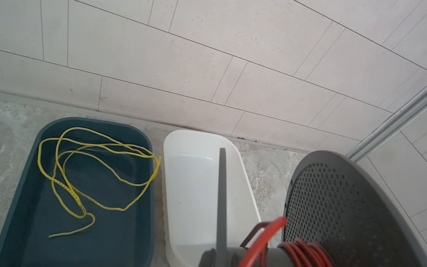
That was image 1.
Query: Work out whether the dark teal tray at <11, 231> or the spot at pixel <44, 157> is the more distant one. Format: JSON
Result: {"result": "spot at pixel <44, 157>"}
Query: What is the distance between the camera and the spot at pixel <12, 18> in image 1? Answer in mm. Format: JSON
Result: {"result_mm": 375}
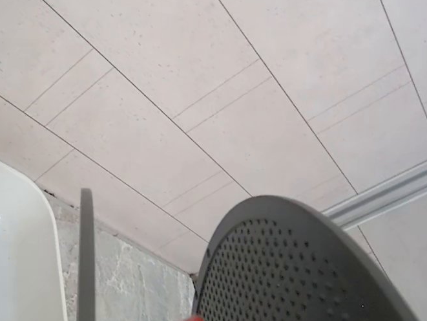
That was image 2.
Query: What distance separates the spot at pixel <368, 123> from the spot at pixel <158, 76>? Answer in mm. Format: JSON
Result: {"result_mm": 345}
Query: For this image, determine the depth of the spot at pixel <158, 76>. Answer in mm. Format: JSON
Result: {"result_mm": 537}
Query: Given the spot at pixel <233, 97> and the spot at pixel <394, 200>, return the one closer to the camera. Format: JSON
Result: {"result": "spot at pixel <233, 97>"}
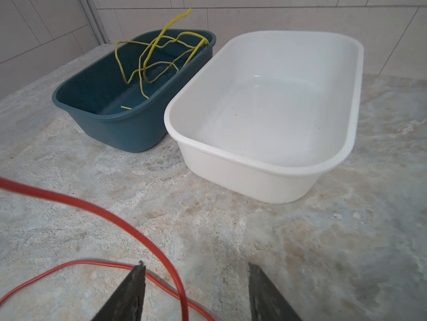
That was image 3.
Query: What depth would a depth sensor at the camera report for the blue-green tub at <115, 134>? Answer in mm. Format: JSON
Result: {"result_mm": 203}
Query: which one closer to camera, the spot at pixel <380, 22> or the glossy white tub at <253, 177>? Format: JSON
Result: {"result": "glossy white tub at <253, 177>"}
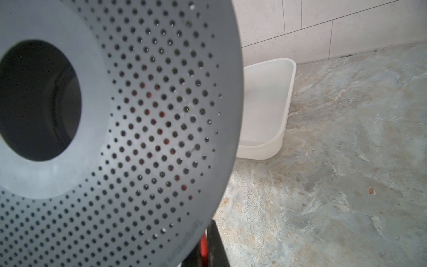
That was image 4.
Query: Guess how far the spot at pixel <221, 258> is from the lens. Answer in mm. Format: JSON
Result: {"result_mm": 64}
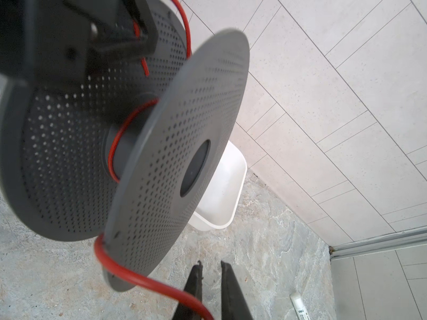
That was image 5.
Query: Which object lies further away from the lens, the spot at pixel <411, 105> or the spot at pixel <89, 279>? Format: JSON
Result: {"result": "spot at pixel <411, 105>"}
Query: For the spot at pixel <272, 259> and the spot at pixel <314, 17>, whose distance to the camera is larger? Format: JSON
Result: {"result": "spot at pixel <272, 259>"}
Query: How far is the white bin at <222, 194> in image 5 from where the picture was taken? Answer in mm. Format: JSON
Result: {"result_mm": 470}
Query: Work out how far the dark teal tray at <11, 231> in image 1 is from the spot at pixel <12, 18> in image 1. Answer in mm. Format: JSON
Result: {"result_mm": 306}
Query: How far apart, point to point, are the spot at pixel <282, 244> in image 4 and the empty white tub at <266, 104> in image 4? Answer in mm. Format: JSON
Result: {"result_mm": 289}
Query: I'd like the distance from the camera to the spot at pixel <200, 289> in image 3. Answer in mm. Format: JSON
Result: {"result_mm": 140}
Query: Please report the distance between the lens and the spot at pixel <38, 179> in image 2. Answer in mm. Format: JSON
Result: {"result_mm": 596}
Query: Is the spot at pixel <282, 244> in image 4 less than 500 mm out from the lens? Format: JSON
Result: {"result": true}
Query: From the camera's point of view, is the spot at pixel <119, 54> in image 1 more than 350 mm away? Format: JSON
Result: {"result": true}
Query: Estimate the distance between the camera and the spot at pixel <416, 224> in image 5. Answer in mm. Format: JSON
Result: {"result_mm": 527}
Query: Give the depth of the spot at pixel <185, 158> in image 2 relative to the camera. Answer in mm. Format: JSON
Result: {"result_mm": 666}
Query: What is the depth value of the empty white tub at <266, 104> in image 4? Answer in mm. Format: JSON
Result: {"result_mm": 387}
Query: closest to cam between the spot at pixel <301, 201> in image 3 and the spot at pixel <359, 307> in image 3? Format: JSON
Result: {"result": "spot at pixel <359, 307> in image 3"}
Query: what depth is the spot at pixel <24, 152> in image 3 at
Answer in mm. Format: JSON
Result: {"result_mm": 259}
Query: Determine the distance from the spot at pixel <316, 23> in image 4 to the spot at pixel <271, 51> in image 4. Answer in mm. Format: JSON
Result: {"result_mm": 113}
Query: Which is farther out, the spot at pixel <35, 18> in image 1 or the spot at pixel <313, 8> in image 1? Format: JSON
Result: {"result": "spot at pixel <313, 8> in image 1"}
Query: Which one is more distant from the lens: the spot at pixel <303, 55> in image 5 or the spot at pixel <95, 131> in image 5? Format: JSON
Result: {"result": "spot at pixel <303, 55> in image 5"}
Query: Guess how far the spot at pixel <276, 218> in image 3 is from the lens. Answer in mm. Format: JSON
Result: {"result_mm": 175}
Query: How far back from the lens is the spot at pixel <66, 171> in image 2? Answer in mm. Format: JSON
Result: {"result_mm": 604}
